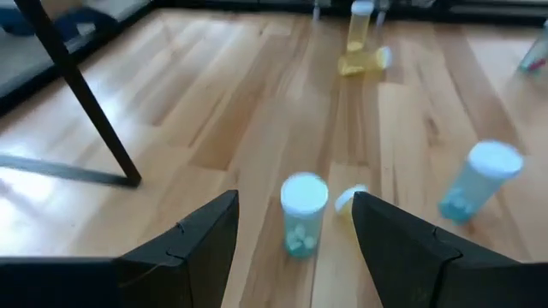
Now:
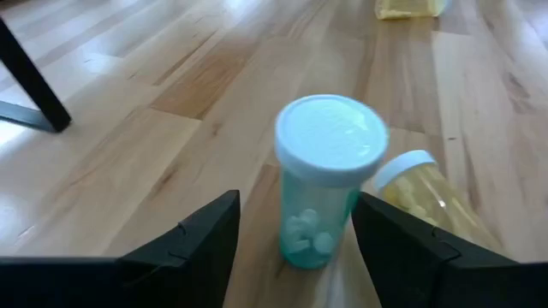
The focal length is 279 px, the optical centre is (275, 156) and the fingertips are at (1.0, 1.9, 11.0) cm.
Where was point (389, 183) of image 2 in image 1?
[342, 206]
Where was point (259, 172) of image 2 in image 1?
[268, 201]
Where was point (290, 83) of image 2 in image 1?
[281, 135]
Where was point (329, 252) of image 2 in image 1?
[312, 247]
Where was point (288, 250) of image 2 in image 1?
[290, 248]
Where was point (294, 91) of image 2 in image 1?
[284, 142]
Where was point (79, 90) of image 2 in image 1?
[138, 155]
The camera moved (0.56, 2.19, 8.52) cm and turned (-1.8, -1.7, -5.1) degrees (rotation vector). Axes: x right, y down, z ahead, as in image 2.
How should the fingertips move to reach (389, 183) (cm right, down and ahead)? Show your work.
In image 1: (342, 206)
Lens distortion: small
Corrected for the turn = (342, 206) rotated by (1.8, 1.7, 5.1) degrees = (346, 203)
Disparity in x = 346 - 389 = -43 px
Pixels from centre = 346 - 275 = 71 px
Depth = (focal length · move right - pixels from centre · move ahead) / disparity = (279 · 0.56 - 71 · 8.52) / (-43) = (156.24 - 604.92) / (-43) = -448.68 / (-43) = 10.4 cm
Right of the camera = (x - centre x) · depth / focal length = (389 - 275) · 10.4 / 279 = 4.2 cm
Down from the camera = (y - centre y) · depth / focal length = (183 - 156) · 10.4 / 279 = 1.0 cm
From the fingertips = (right, down, depth) - fingertips = (4.2, 1.0, 10.4) - (1.0, 1.9, 11.0) = (3.2, -0.9, -0.6) cm
If I closed now, would that point be between the fingertips? maybe
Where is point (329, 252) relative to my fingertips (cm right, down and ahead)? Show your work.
In image 1: (312, 247)
Lens distortion: small
Corrected for the turn = (312, 247) rotated by (1.8, 1.7, 5.1) degrees = (312, 241)
Disparity in x = 312 - 329 = -17 px
Pixels from centre = 312 - 275 = 37 px
Depth = (focal length · move right - pixels from centre · move ahead) / disparity = (279 · 0.56 - 37 · 8.52) / (-17) = (156.24 - 315.24) / (-17) = -159 / (-17) = 9.4 cm
Right of the camera = (x - centre x) · depth / focal length = (329 - 275) · 9.4 / 279 = 1.8 cm
Down from the camera = (y - centre y) · depth / focal length = (252 - 156) · 9.4 / 279 = 3.2 cm
From the fingertips = (right, down, depth) - fingertips = (1.8, 3.2, 9.4) - (1.0, 1.9, 11.0) = (0.8, 1.3, -1.6) cm
If I closed now, would that point be between the fingertips? yes
